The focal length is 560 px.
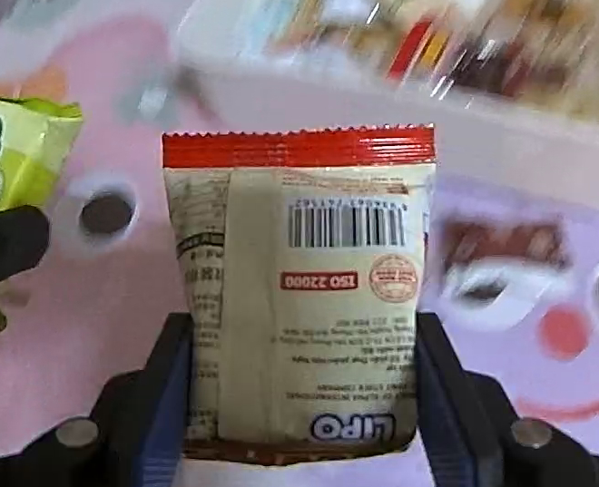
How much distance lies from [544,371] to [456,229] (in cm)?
10.0

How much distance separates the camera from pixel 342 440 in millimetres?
104

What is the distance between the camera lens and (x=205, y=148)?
0.13 metres

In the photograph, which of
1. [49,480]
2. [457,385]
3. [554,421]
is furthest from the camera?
[554,421]

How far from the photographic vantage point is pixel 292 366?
0.11m

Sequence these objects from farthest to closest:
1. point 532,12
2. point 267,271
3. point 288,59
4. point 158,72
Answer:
point 158,72 > point 532,12 > point 288,59 > point 267,271

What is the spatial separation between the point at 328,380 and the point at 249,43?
1.162 feet

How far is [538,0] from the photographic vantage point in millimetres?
372

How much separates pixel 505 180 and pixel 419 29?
0.379 feet

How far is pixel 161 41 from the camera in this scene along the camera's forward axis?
445mm

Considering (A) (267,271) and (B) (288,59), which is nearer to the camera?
(A) (267,271)

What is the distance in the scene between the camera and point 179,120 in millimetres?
399

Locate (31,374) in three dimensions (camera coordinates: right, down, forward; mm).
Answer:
(-168, 87, 315)

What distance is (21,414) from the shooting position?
0.995 ft

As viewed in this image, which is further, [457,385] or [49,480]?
[457,385]

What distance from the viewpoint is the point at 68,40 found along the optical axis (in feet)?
1.51

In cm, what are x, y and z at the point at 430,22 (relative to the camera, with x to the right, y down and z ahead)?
(8.9, -14.8, 34.7)

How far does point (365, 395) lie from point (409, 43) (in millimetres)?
291

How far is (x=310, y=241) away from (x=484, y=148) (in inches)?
8.77

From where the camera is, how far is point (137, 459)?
74mm

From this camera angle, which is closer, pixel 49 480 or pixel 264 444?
pixel 49 480

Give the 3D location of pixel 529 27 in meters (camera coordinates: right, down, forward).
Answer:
(0.171, -0.156, 0.362)

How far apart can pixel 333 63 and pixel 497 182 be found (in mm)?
128
